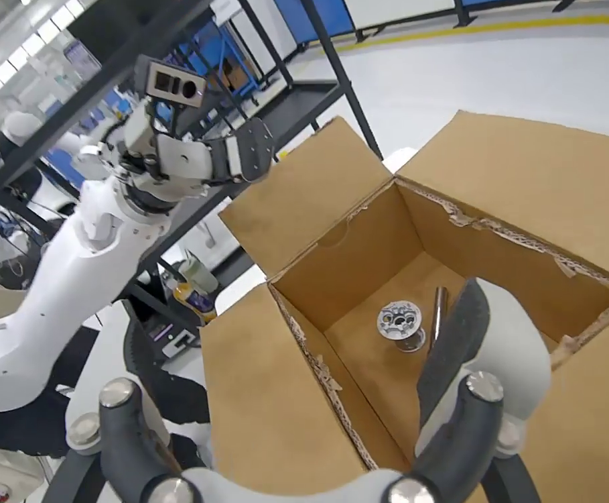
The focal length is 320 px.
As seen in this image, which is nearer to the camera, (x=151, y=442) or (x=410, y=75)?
(x=151, y=442)

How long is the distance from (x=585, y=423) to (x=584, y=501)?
41 millimetres

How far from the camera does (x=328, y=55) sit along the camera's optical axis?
0.758m

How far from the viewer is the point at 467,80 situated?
1.930 meters

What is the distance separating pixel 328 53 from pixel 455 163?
529 mm

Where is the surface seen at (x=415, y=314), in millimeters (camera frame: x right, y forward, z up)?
(138, 409, -85)

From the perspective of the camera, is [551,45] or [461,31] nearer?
[551,45]

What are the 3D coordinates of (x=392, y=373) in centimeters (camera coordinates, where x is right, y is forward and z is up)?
(11.4, 41.9, -16.5)

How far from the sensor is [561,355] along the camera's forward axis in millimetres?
214

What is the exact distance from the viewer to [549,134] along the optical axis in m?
0.324

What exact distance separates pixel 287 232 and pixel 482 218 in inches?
9.80

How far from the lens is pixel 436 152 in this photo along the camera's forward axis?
1.342 ft

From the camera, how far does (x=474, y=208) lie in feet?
1.079

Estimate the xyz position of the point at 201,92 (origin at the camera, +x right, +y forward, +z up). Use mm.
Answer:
(-116, 364, 173)

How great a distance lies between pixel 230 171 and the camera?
13.01 inches

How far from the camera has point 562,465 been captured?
0.161 m

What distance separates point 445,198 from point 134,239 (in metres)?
0.377

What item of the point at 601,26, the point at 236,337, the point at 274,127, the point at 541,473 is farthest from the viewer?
the point at 601,26

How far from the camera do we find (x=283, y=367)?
324 mm

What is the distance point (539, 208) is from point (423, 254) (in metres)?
0.243

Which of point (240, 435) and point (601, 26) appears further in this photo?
point (601, 26)

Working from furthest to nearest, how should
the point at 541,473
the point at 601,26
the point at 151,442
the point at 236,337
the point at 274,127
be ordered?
the point at 601,26 → the point at 274,127 → the point at 236,337 → the point at 541,473 → the point at 151,442

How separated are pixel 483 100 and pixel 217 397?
1.985 m
